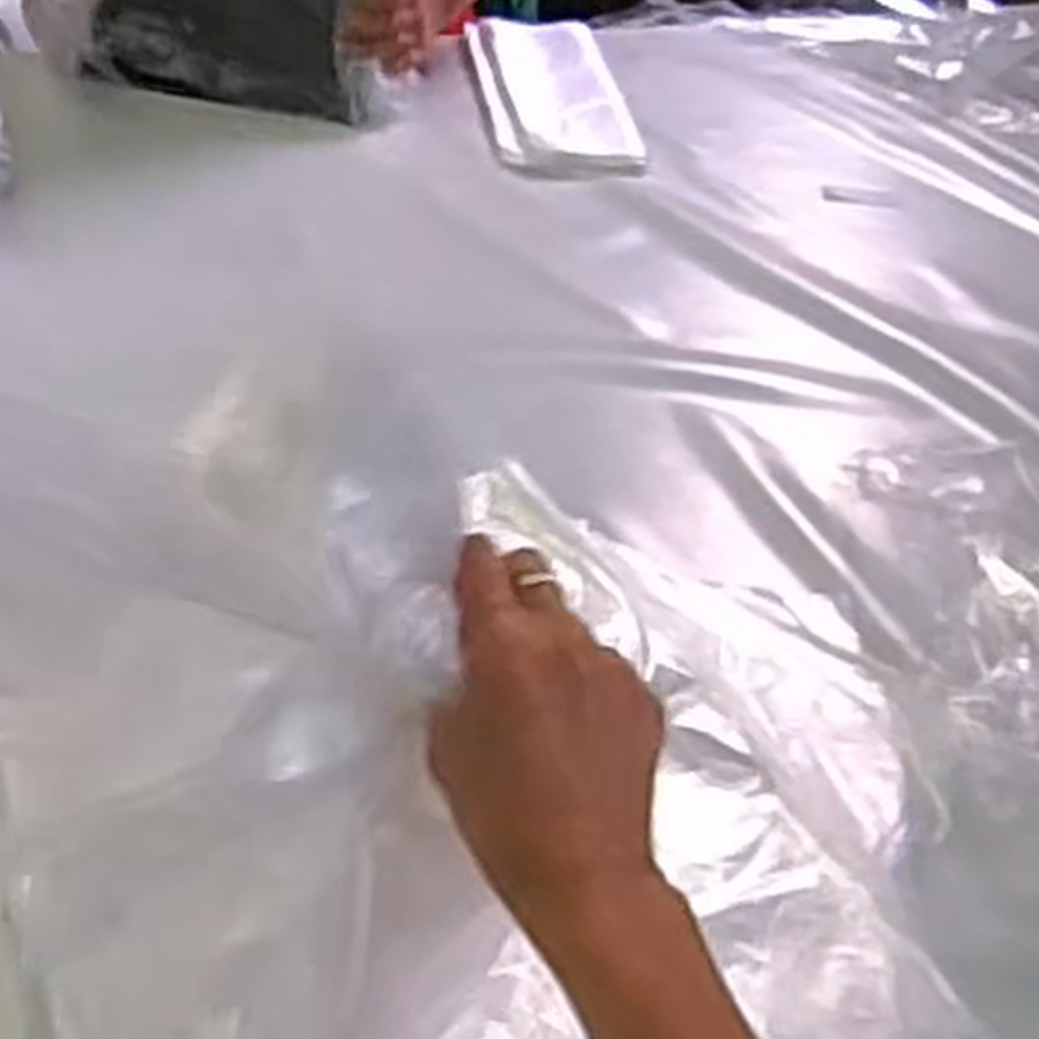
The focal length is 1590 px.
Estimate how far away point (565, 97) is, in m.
1.449
